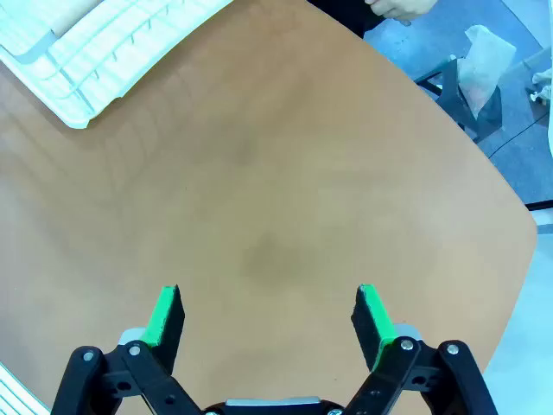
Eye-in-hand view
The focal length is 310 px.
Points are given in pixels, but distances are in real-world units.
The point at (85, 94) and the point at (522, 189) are 77.0 inches apart.
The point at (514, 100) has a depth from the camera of 58.9 inches.
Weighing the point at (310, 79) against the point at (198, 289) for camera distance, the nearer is the point at (198, 289).
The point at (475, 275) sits 13.9 inches from the camera.
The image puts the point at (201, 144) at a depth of 12.2 inches.
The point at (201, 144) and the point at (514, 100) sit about 82.5 inches from each other.
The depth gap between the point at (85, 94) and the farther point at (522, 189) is 43.5 inches.
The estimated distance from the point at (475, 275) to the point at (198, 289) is 13.7 inches.
